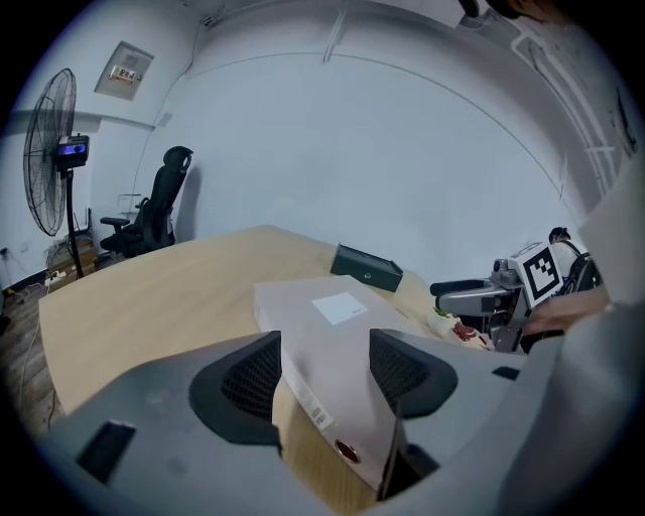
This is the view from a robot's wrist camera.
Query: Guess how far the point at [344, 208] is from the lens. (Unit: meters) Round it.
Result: The depth is 0.90 meters.
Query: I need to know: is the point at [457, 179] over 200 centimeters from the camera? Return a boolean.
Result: False
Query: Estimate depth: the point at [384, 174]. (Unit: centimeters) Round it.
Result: About 81 centimeters.
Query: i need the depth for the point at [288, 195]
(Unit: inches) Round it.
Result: 36 inches.
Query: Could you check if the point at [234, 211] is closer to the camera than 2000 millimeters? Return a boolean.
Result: True
